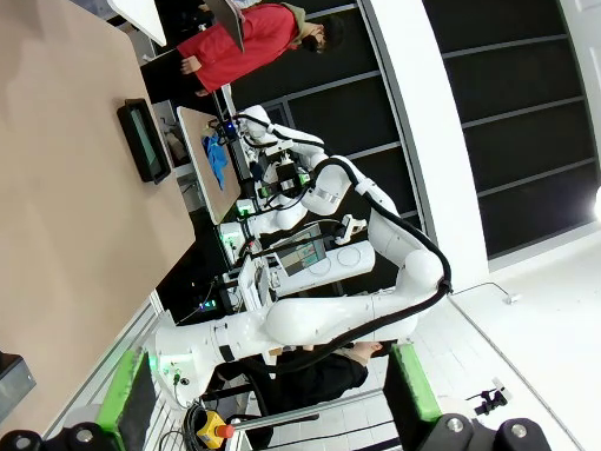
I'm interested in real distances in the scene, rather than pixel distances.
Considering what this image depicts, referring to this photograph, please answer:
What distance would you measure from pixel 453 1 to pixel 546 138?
2071mm

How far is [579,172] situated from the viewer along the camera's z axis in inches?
194.48

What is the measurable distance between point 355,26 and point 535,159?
9.154ft

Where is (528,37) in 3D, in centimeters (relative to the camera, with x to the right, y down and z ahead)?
(290.5, -237.7, 450.7)

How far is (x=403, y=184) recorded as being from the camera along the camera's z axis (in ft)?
16.32

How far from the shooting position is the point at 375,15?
4294 mm

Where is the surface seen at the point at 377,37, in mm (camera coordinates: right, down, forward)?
(888, -2115, 4445)

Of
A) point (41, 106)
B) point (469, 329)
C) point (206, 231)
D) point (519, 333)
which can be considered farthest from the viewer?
point (469, 329)

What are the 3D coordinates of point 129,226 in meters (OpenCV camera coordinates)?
(-0.303, 0.001, 0.715)

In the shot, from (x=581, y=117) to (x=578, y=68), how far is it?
65.4 centimetres

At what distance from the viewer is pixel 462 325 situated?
426.8 centimetres

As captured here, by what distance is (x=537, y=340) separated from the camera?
3.49 meters

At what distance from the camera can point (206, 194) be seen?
6.408 ft

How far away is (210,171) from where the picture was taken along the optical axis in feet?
7.05

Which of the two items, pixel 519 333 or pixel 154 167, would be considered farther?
pixel 519 333

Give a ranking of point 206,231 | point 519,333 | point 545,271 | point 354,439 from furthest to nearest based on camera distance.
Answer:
1. point 545,271
2. point 519,333
3. point 354,439
4. point 206,231

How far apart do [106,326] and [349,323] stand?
22.43 inches

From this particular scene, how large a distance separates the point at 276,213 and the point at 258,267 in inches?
24.79

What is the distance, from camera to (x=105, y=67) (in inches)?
31.12

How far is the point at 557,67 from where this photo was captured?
460.5 cm

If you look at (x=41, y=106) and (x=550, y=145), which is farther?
(x=550, y=145)

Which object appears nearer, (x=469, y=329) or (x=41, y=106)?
(x=41, y=106)

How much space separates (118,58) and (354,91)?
4153mm
